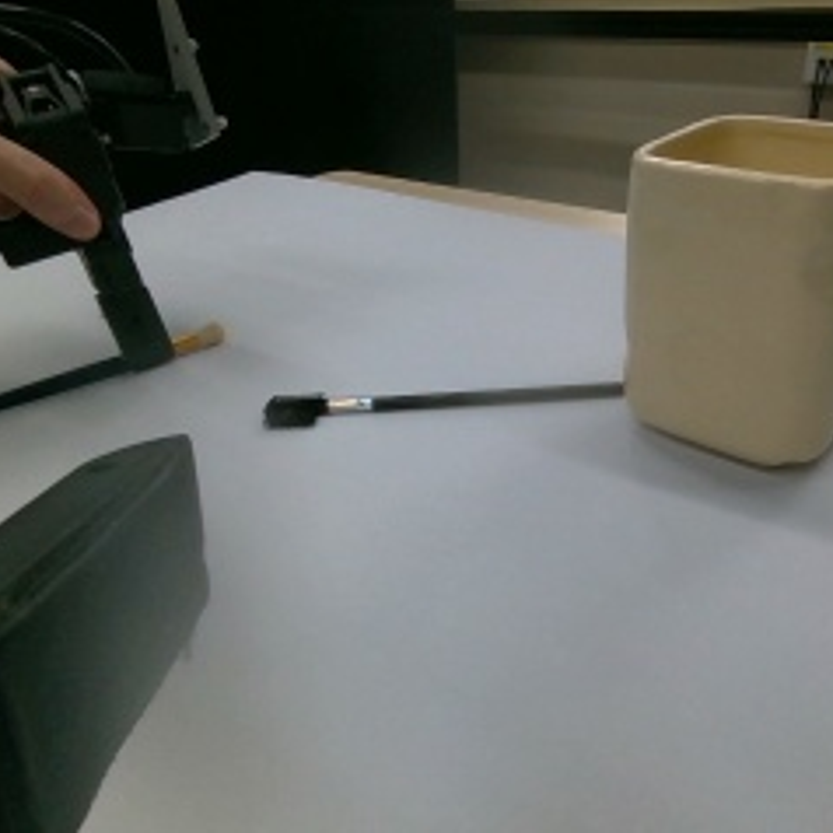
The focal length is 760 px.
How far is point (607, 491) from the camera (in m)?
0.283
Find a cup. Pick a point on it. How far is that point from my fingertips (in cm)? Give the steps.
Where the fingertips would meet: pixel (559, 455), depth ≈ 11.2 cm
Cup: pixel (771, 197), depth ≈ 23.2 cm
Forward = object depth - fingertip depth = 23.2 - 11.2 = 12.0 cm
Right of the fingertips ≈ 7.4 cm
Down from the fingertips ≈ -7.2 cm
Straight-line distance = √(forward² + right² + down²) = √(12.0² + 7.4² + (-7.2)²) = 15.8 cm
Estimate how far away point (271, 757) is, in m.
0.198
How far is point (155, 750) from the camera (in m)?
0.202
